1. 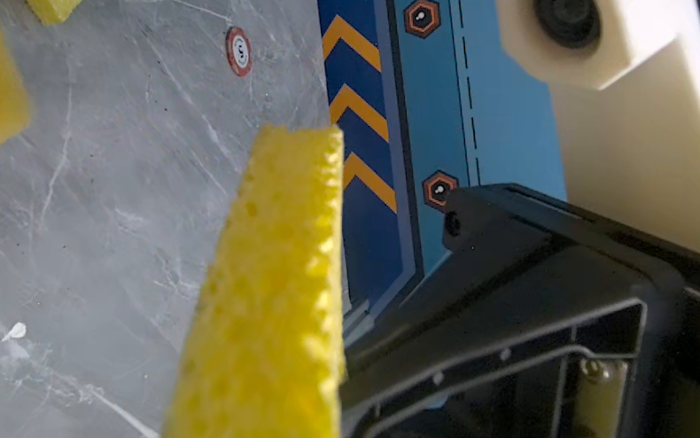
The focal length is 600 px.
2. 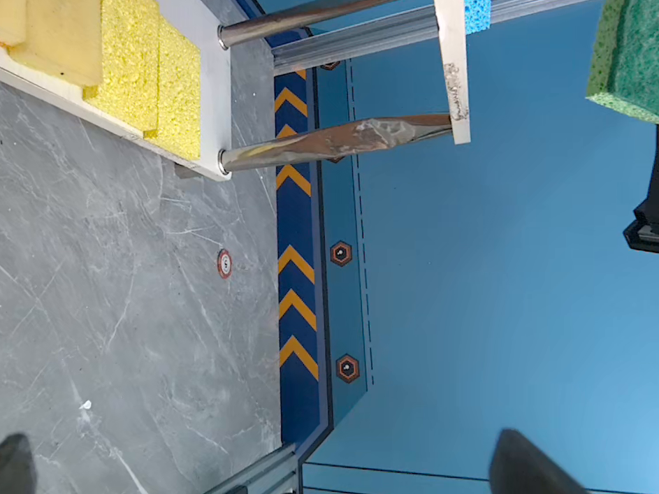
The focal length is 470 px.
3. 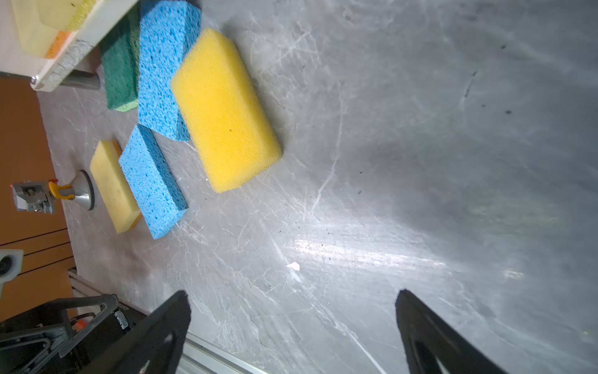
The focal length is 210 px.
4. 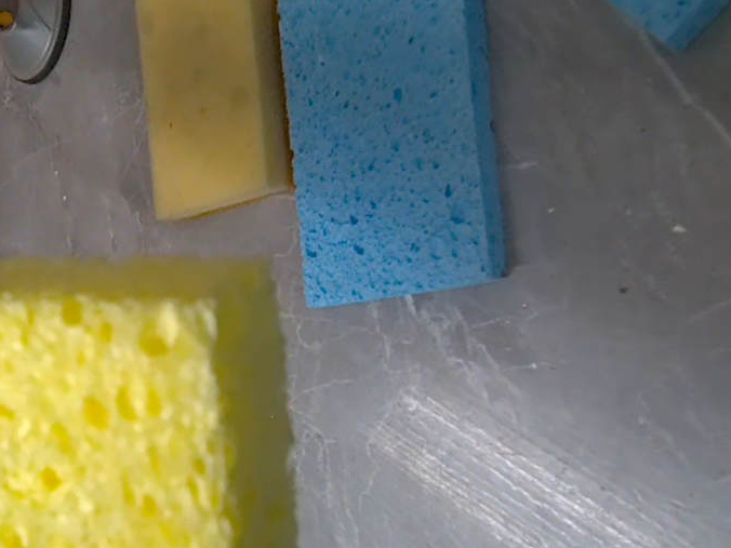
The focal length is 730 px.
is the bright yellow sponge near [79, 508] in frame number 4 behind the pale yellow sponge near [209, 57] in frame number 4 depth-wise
no
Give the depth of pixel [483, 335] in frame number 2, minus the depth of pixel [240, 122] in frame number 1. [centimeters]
35.4 centimetres
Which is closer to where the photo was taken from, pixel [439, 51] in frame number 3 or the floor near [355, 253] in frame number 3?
pixel [439, 51] in frame number 3
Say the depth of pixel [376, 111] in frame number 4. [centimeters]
~27.6 centimetres
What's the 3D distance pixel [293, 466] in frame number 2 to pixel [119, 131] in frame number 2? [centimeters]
~67.4 centimetres
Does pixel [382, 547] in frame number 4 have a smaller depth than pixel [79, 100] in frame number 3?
yes
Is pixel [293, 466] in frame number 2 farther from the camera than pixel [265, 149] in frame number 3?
yes
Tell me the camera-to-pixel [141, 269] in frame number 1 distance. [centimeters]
~36.4 centimetres
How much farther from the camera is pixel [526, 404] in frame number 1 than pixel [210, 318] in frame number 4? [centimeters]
9.1 centimetres
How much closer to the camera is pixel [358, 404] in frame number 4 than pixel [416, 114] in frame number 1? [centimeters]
43.8 centimetres
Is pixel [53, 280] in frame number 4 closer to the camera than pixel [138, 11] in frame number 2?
yes
